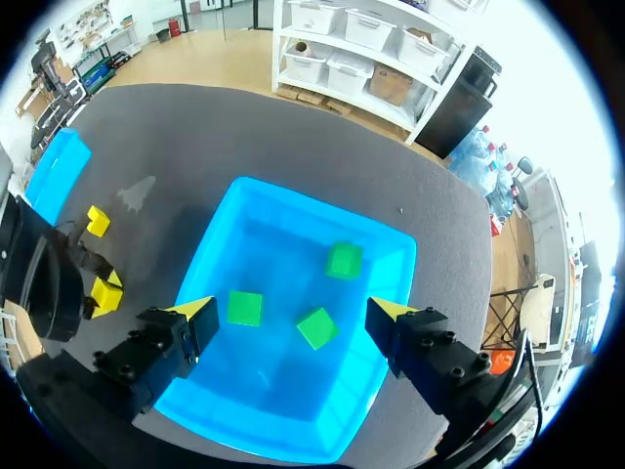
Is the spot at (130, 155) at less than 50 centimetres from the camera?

Yes.

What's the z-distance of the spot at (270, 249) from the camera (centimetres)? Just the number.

21.3

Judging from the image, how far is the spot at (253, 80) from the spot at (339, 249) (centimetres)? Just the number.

181.7

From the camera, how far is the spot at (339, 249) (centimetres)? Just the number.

18.8

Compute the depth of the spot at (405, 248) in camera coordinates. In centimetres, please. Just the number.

16.1

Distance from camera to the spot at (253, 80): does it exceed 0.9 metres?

Yes.

